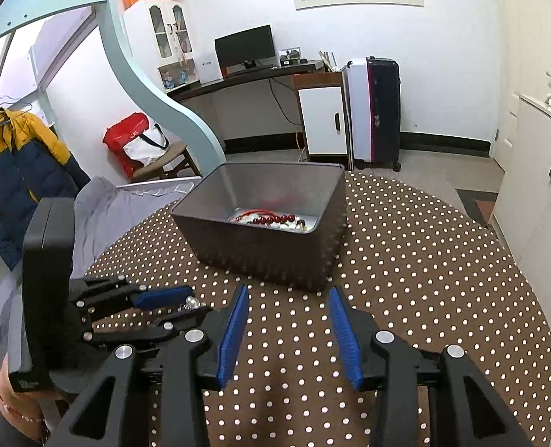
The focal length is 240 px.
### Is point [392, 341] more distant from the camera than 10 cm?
no

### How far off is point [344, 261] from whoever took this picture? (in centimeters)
21.1 cm

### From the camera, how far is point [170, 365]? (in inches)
2.3 in

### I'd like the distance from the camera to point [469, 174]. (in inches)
54.1 in

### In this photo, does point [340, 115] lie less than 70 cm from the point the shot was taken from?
no

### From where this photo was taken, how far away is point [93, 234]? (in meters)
0.775 m

